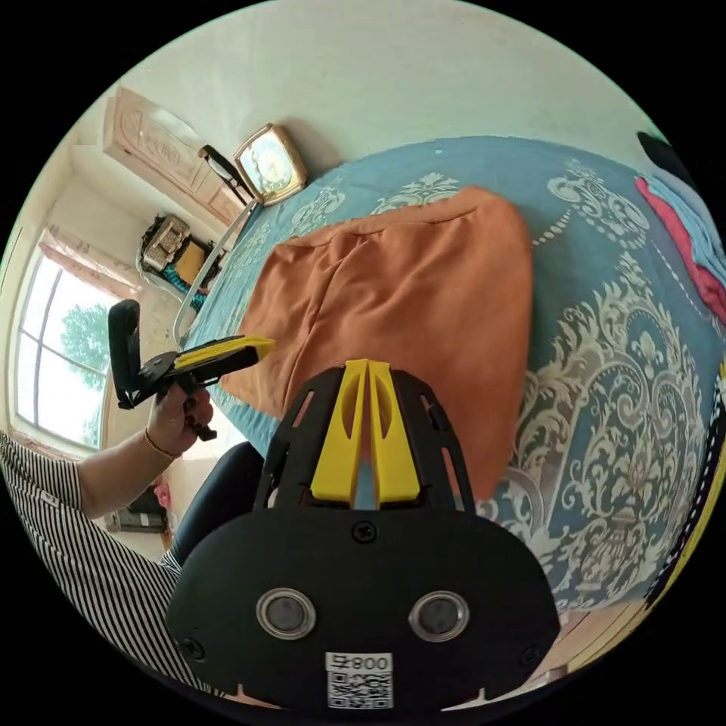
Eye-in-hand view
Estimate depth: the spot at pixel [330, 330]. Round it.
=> The camera is 32 centimeters from the spot at pixel [330, 330].
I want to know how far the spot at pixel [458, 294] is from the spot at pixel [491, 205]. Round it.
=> Just about 19 centimeters.
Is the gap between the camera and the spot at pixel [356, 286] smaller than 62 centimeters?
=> yes
